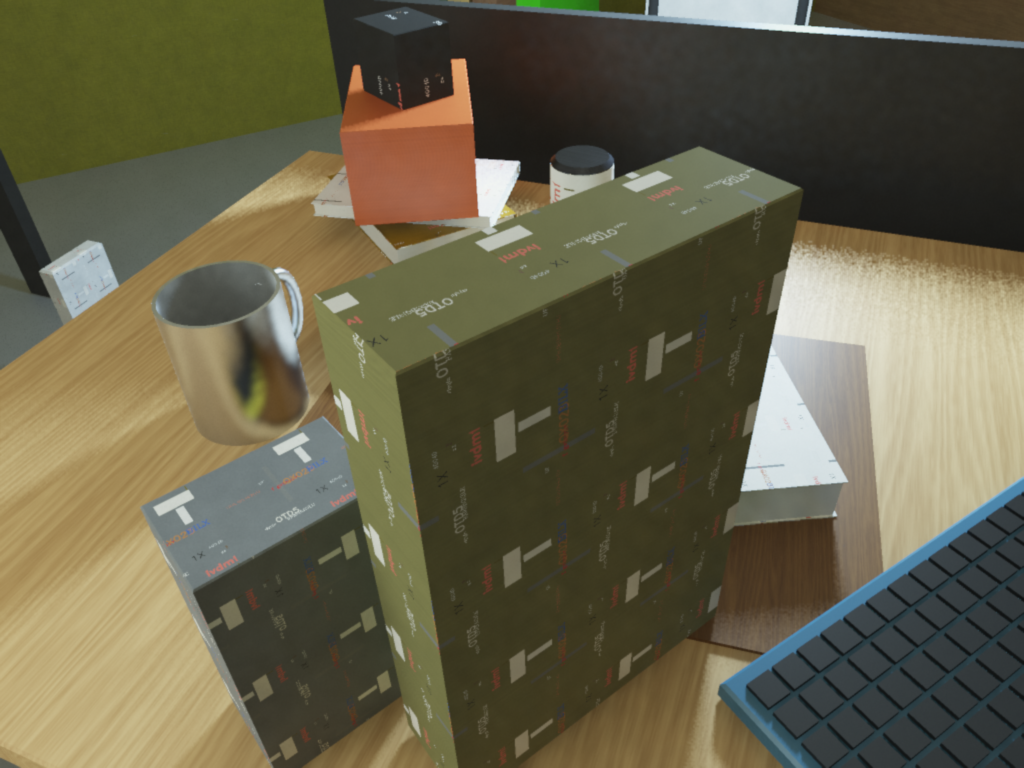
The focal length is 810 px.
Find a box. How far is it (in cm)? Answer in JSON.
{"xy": [404, 57], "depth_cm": 74.6}
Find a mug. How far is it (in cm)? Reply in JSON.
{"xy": [239, 356], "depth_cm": 56.8}
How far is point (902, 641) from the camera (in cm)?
44.8
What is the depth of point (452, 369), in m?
0.24
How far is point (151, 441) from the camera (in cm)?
62.3
